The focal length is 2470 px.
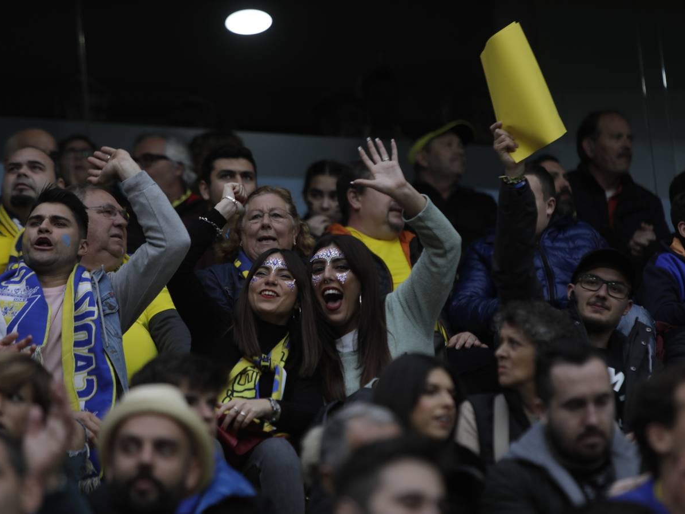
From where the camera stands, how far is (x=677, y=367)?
8.76 meters

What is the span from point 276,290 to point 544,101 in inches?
62.3

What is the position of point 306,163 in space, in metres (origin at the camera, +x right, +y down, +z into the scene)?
(-0.28, -0.72, 18.95)

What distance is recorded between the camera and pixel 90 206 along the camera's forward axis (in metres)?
12.4

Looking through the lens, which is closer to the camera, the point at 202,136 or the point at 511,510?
the point at 511,510

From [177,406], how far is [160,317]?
4.13 metres

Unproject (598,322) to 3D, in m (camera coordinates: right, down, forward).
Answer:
(1.25, 0.32, 12.11)

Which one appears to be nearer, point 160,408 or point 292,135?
point 160,408

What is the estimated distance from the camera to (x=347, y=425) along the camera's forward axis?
8.32 m

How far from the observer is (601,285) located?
12321 mm

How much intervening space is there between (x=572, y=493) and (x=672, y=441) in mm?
450

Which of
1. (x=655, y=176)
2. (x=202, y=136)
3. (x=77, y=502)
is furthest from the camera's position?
(x=655, y=176)

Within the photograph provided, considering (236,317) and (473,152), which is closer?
(236,317)

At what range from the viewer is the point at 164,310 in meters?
12.4

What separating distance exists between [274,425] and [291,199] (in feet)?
10.3

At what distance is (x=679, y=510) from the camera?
802 cm

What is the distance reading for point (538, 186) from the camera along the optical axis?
13688 millimetres

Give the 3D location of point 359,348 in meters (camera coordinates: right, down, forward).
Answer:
(0.08, 0.42, 11.38)

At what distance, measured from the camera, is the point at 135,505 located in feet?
26.2

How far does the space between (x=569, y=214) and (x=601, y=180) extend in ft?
8.92

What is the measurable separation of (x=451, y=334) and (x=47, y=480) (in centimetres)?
573

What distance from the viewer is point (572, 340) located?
32.8ft

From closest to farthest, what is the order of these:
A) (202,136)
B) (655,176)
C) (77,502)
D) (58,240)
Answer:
(77,502) → (58,240) → (202,136) → (655,176)
